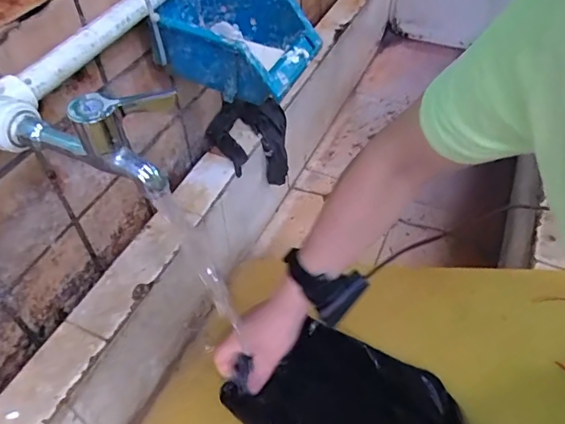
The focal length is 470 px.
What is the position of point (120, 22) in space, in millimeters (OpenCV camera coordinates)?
(-157, -183, 452)

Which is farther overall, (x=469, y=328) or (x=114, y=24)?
(x=469, y=328)

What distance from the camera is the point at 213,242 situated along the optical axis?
643 mm

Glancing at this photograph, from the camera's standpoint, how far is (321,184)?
89.8cm

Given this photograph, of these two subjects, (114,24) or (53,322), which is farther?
(53,322)

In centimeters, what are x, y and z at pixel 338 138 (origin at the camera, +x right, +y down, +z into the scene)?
(11.8, -15.5, 99.0)

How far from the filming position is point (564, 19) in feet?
0.774

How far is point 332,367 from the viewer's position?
0.549 metres

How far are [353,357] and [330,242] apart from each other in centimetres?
15.9

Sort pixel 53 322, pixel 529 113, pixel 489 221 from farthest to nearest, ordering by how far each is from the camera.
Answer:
pixel 489 221
pixel 53 322
pixel 529 113

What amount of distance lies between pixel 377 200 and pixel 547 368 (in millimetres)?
225

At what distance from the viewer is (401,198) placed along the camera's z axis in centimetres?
45.5

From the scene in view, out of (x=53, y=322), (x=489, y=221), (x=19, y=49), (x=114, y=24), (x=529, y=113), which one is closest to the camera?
(x=529, y=113)

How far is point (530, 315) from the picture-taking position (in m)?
0.504

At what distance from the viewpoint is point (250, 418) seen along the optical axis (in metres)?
0.526

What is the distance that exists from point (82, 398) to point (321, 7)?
2.806 feet

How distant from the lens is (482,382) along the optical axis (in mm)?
475

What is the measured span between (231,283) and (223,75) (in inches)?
13.08

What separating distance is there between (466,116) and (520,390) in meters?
0.277

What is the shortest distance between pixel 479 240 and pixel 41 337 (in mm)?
658

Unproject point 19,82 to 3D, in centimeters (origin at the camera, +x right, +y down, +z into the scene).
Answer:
(-21.1, -10.4, 37.6)

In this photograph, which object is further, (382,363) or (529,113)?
(382,363)

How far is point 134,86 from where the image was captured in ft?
1.761
